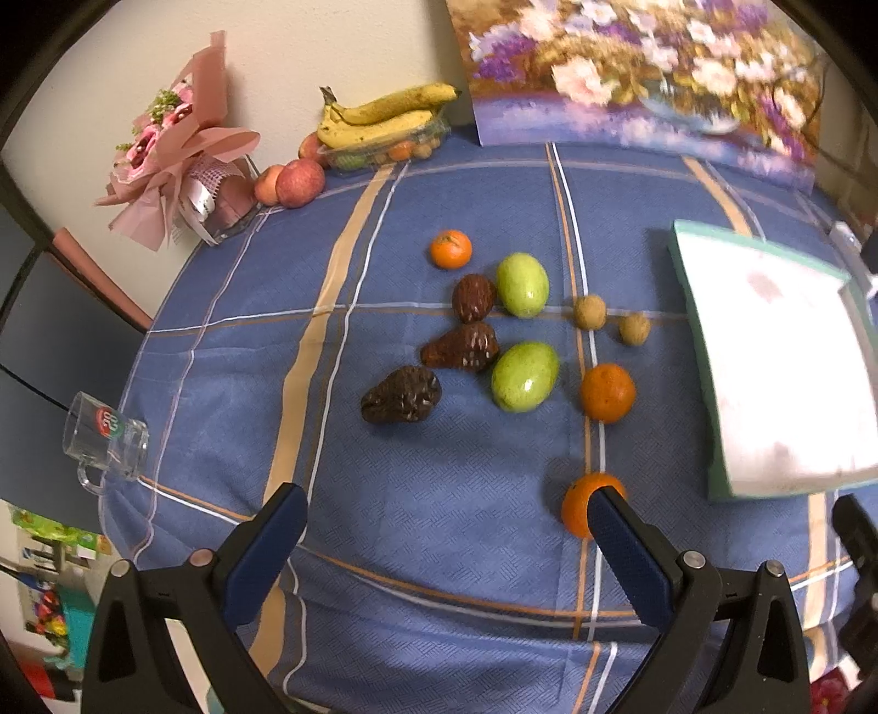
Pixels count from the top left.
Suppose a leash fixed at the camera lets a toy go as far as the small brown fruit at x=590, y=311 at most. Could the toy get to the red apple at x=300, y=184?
no
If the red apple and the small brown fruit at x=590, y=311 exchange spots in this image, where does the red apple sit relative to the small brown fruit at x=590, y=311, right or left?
right
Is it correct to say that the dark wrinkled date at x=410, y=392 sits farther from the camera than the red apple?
no
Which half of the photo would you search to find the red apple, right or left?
left
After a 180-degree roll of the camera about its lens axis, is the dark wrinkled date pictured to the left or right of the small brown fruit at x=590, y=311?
right
